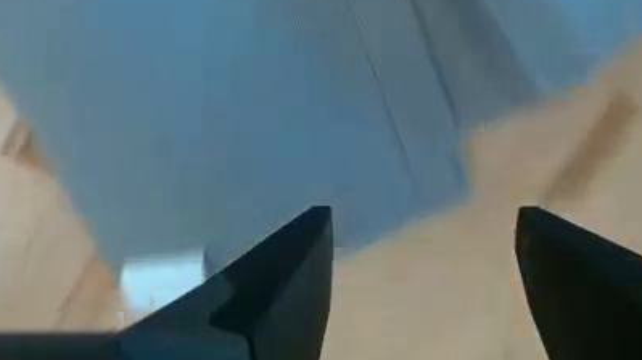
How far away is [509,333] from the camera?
0.158m

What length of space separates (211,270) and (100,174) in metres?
0.040

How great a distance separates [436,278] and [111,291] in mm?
94

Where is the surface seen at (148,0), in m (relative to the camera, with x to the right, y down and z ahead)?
(-0.043, -0.045, 0.133)

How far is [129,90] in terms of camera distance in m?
0.142

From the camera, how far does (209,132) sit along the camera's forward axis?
143mm

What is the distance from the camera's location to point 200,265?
15.5cm

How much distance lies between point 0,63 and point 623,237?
178 mm

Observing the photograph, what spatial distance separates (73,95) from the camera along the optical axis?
143mm

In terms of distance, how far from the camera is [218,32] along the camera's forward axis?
13.4cm

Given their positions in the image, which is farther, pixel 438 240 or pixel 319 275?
pixel 438 240

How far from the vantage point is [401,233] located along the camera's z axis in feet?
0.490

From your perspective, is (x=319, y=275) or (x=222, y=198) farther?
(x=222, y=198)

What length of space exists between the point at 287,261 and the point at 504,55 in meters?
0.088

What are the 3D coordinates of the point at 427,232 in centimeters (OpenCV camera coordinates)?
(3.1, 1.5, 14.9)

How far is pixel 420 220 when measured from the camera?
0.485 feet

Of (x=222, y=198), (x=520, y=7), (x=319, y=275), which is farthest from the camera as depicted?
(x=222, y=198)

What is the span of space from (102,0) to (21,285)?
84 millimetres

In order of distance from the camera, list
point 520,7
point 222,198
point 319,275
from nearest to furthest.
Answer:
point 319,275 → point 520,7 → point 222,198

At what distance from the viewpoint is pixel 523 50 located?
132mm

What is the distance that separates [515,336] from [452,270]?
1.21 inches

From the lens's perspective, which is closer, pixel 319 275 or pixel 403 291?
pixel 319 275

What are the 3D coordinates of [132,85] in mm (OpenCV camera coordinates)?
(-48, -25, 141)
